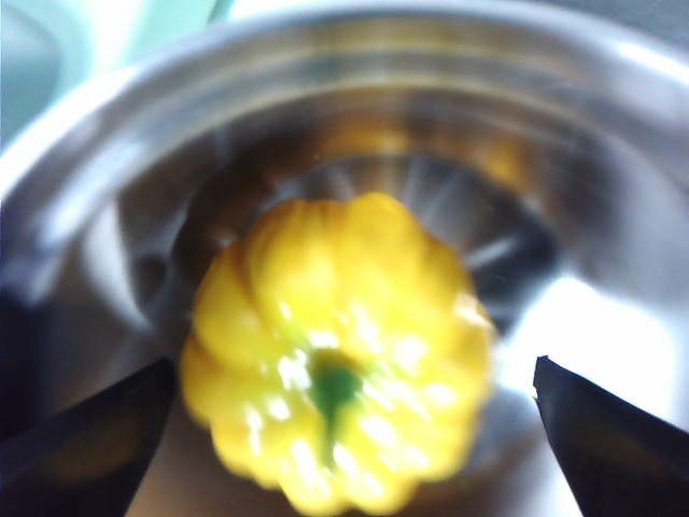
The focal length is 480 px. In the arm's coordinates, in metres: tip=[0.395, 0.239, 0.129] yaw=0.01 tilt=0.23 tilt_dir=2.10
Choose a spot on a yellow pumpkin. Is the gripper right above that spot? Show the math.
Yellow pumpkin: at (339, 345)
Going straight down, the gripper lands at: (357, 373)
Offset right in the picture ≈ -0.004 m
Offset up in the picture ≈ 0.009 m
Picture right, in the arm's axes = (cos(yaw), sin(yaw)) = (cos(0.01), sin(0.01)) = (1.000, 0.010)
Picture up, in the arm's axes = (-sin(yaw), cos(yaw)) = (-0.010, 1.000)
Move = offset right × picture right + offset up × picture up = -0.004 × (1.000, 0.010) + 0.009 × (-0.010, 1.000) = (-0.004, 0.009) m
Goal = tip + move = (0.395, 0.239) + (-0.004, 0.009) = (0.391, 0.248) m
Length of the move = √((-0.004)² + 0.009²) = 0.010 m
Lined up (within 0.02 m)? 0.010 < 0.02, so yes
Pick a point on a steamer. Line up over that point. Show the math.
Steamer: at (324, 44)
Going straight down, the gripper lands at: (357, 373)
Offset right in the picture ≈ -0.015 m
Offset up in the picture ≈ 0.088 m
Picture right, in the arm's axes = (cos(yaw), sin(yaw)) = (cos(0.01), sin(0.01)) = (1.000, 0.010)
Picture up, in the arm's axes = (-sin(yaw), cos(yaw)) = (-0.010, 1.000)
Move = offset right × picture right + offset up × picture up = -0.015 × (1.000, 0.010) + 0.088 × (-0.010, 1.000) = (-0.016, 0.088) m
Goal = tip + move = (0.395, 0.239) + (-0.016, 0.088) = (0.379, 0.327) m
Length of the move = √((-0.016)² + 0.088²) = 0.089 m
Lined up to begin with (within 0.02 m)? 0.089 ≥ 0.02, so no
